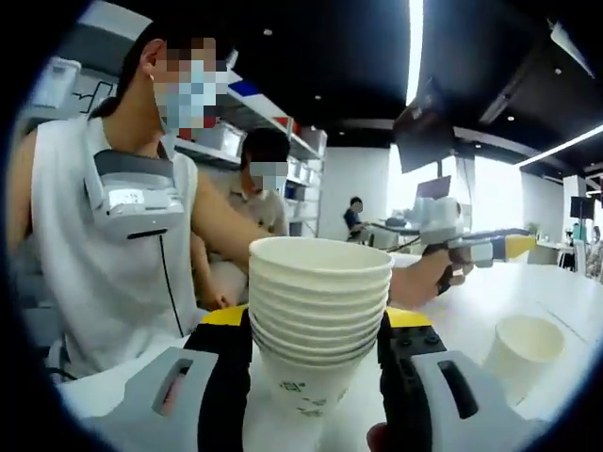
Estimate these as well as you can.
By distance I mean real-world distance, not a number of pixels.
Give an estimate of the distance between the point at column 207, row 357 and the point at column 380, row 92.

354.7 cm

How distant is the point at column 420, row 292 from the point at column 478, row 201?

514.4 cm

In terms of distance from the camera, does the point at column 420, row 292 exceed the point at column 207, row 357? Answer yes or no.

yes

